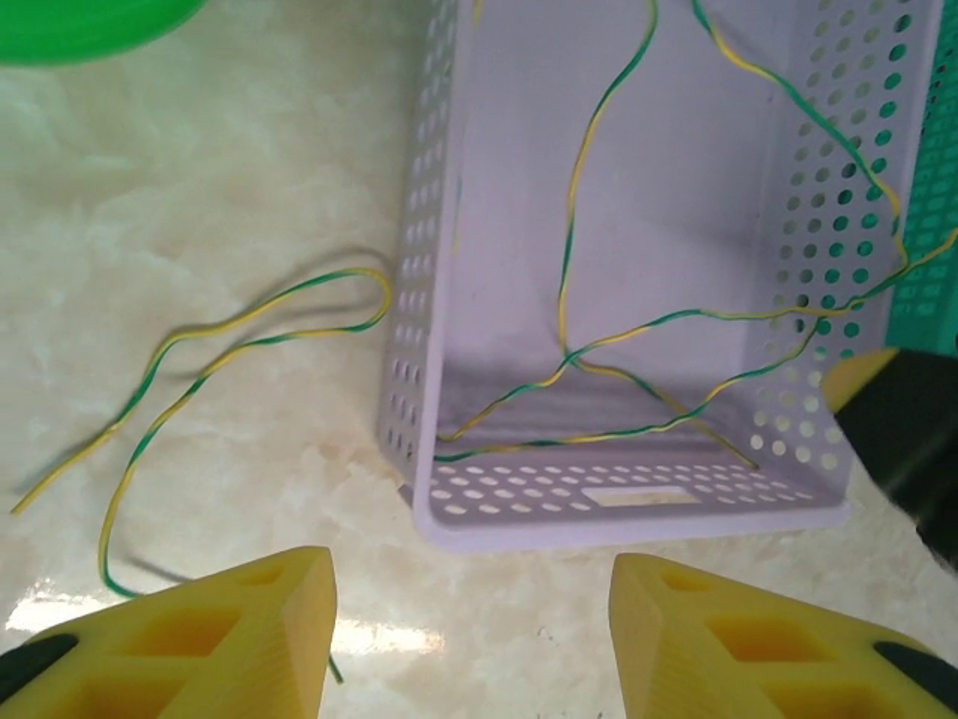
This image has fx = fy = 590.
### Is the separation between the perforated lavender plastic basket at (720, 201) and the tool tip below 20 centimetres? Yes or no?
No.

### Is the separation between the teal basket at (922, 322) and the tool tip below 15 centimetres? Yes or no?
No.

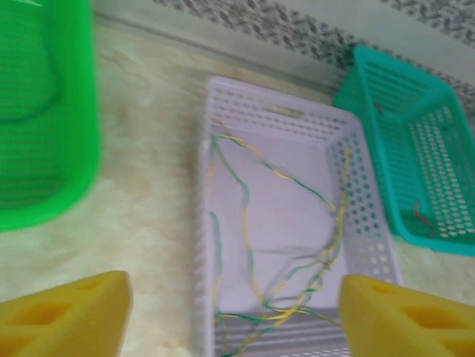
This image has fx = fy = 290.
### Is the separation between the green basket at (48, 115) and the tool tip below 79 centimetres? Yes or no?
Yes.

